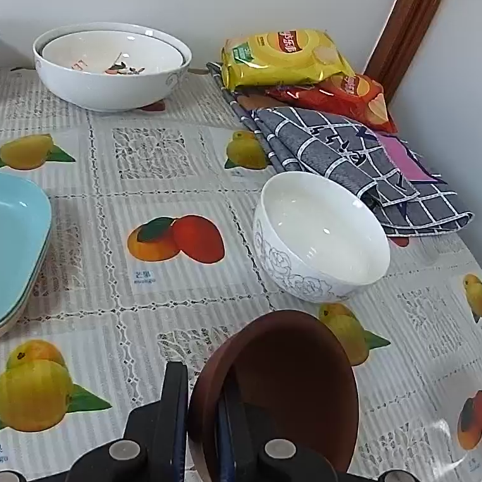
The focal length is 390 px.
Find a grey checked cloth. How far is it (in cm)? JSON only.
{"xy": [410, 199], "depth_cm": 42.4}
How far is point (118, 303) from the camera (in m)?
0.282
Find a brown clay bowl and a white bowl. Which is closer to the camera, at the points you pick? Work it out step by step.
Brown clay bowl: pixel (293, 370), depth ≈ 13.3 cm
White bowl: pixel (322, 245), depth ≈ 34.3 cm
Compare the depths: 13.3 < 34.3
Closer to the camera: brown clay bowl
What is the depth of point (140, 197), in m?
0.351
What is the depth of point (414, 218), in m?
0.419
